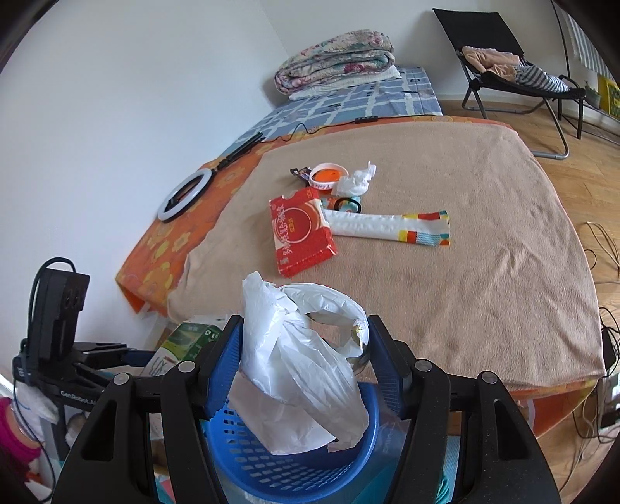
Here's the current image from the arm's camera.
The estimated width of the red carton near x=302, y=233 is 3.1 in.
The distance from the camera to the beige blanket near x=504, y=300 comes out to 7.2 in.
